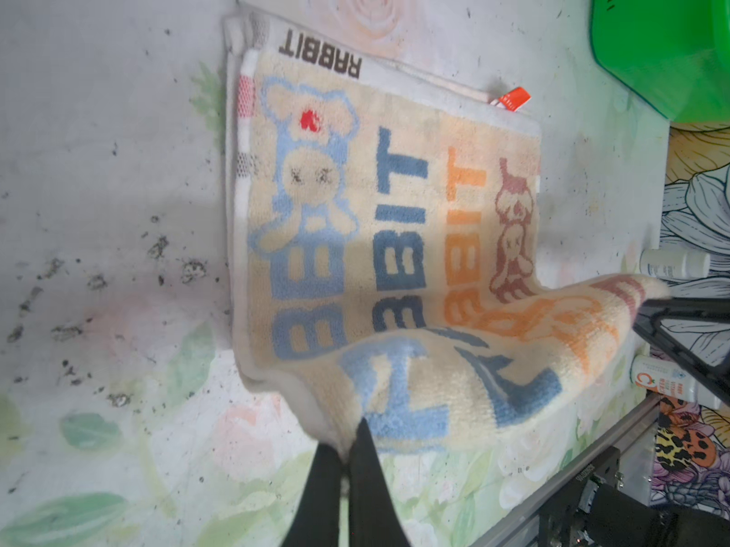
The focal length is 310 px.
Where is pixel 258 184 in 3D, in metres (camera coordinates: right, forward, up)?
(-0.050, 0.139, 0.039)

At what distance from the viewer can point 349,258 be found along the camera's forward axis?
171mm

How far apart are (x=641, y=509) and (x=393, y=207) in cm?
41.8

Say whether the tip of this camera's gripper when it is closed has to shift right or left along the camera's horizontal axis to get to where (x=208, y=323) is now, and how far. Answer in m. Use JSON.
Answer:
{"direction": "left", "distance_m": 0.066}

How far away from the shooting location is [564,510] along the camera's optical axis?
1.218 feet

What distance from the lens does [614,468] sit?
453 millimetres

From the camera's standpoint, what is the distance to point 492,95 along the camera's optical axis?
0.790 ft

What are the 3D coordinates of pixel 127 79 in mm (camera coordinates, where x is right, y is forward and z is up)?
(-93, 112, 71)

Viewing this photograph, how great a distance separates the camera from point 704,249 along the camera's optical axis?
1.767 feet

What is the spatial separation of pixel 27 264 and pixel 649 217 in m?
0.658

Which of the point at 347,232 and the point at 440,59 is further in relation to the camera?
the point at 440,59

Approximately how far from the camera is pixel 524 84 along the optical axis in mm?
264

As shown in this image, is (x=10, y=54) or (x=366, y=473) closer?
(x=366, y=473)

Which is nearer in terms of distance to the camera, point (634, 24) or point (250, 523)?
point (250, 523)

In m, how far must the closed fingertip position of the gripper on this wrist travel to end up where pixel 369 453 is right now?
0.019

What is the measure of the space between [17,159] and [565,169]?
0.395 meters

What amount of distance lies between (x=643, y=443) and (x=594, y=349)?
1.852 ft

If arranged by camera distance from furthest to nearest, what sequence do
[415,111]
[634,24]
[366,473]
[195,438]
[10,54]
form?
[634,24], [415,111], [195,438], [10,54], [366,473]

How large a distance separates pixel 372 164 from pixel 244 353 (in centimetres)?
11.6

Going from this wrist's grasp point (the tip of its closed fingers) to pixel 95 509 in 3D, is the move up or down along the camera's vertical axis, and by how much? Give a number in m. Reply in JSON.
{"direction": "down", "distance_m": 0.042}

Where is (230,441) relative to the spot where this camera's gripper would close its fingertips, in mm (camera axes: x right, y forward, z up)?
(-60, 55, -30)

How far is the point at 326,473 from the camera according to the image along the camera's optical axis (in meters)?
0.072

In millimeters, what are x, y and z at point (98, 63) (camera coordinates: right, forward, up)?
(-100, 107, 74)

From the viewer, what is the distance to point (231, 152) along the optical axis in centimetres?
13.5

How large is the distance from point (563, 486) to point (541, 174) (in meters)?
0.337

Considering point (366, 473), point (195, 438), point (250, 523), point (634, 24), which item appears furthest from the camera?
point (634, 24)

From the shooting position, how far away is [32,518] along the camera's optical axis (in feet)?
0.362
